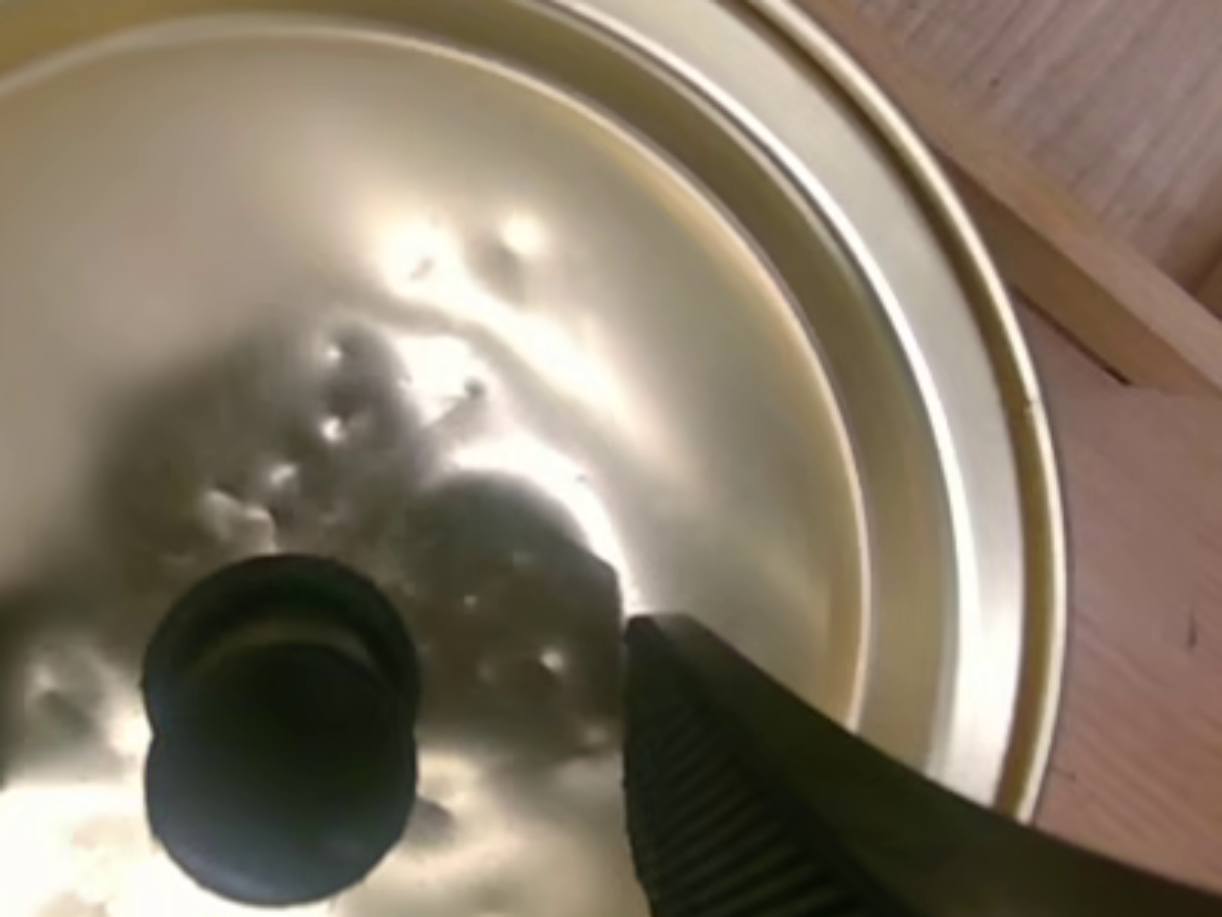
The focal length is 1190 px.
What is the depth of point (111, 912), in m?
0.14
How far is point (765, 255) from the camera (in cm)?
13.6
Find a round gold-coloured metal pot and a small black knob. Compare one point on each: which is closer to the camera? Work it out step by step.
Round gold-coloured metal pot: at (160, 200), depth ≈ 13.3 cm
Small black knob: at (282, 683), depth ≈ 10.7 cm
Comparison: 10.7 < 13.3
Answer: small black knob
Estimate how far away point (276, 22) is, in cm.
13.0
